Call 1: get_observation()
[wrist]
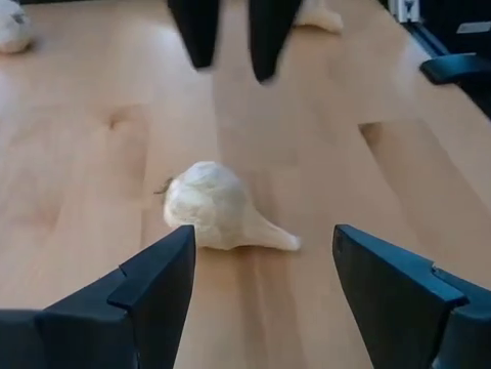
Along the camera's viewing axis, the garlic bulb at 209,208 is 5.7 in out.
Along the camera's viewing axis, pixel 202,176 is 5.9 in out.
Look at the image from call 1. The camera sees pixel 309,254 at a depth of 6.5 in.
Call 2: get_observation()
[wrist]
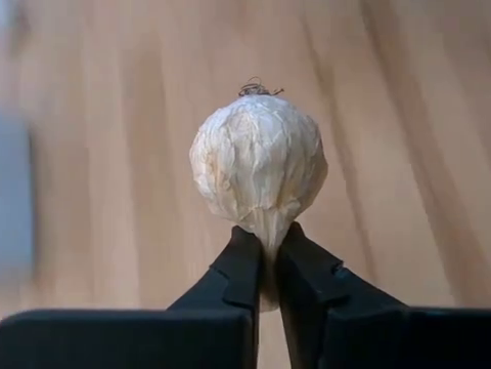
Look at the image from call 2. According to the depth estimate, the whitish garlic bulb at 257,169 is 3.7 in from the camera.
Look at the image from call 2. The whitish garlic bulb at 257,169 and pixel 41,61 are 16.6 in apart.
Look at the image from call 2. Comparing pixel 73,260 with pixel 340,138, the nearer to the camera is pixel 340,138.
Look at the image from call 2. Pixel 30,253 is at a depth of 12.4 in.
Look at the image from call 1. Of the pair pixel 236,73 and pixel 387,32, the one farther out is pixel 387,32.
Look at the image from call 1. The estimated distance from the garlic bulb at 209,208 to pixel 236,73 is 6.3 in.
